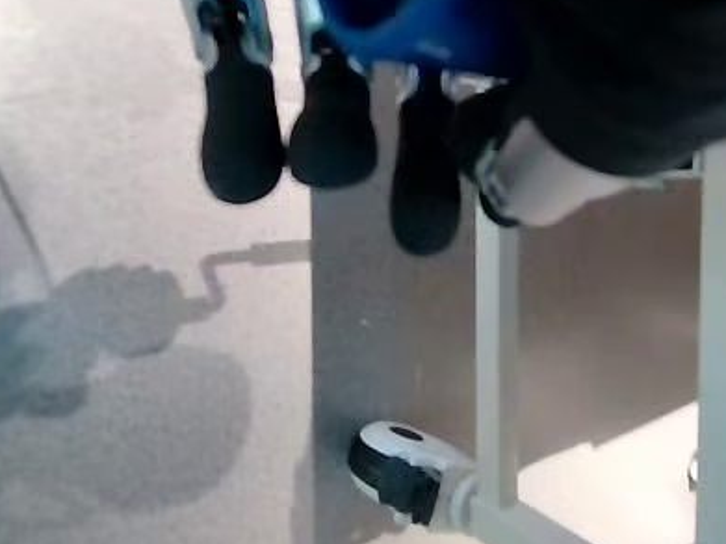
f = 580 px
Input: The spot at x=75, y=520 is how far from the camera (millimetres)?
Output: 542 millimetres
Input: How far do you reckon the spot at x=422, y=316 is from the spot at x=88, y=67 (millimetres)?
Output: 445 millimetres
Input: Quick one: depth of the spot at x=88, y=67 (millimetres)?
Output: 521 millimetres
Input: If you stretched a string from the spot at x=357, y=541 straight to the spot at x=158, y=177, how long would it be (millimetres)?
Output: 473 millimetres
Input: Depth to the spot at x=158, y=177, please. Answer in millimetres.
Output: 557 millimetres
Input: I need to know: is the spot at x=528, y=114 nearer the camera than the spot at x=357, y=541 is?
Output: Yes
Input: Judging by depth only, is the spot at x=422, y=316 nearer to the viewer than the spot at x=52, y=253?
Output: No
